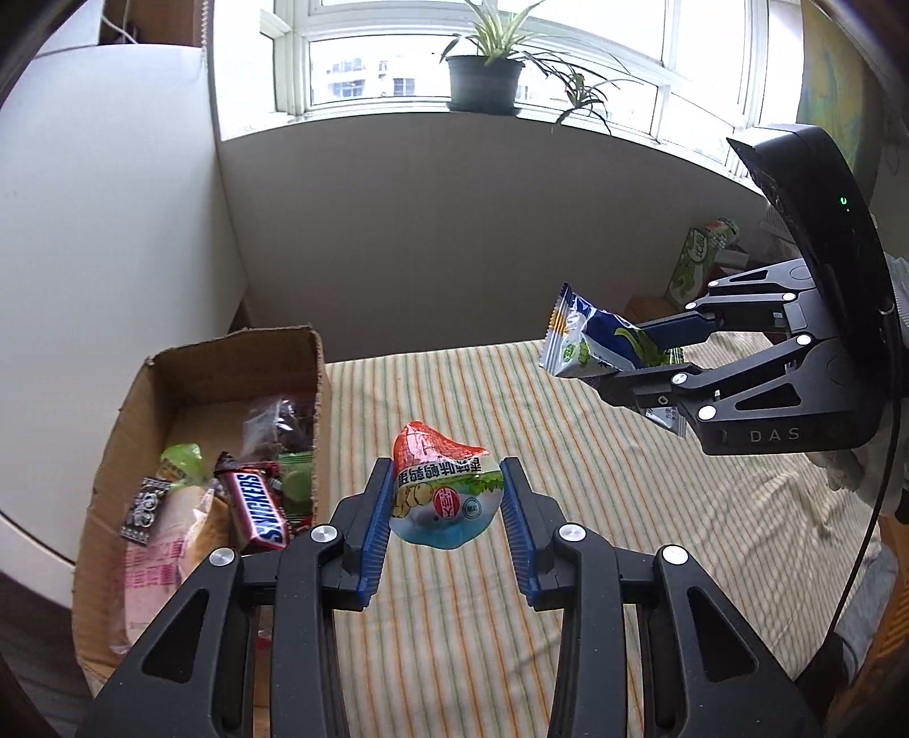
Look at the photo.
the small red-topped snack pouch at (449, 485) distance from lens (inches): 4.1
width of the small red-topped snack pouch at (449, 485) in scene (inches): 1.4
the box at (194, 393) distance from viewpoint (inches): 9.7
the small red-topped snack pouch at (449, 485) → the box at (194, 393) length (inches): 10.4
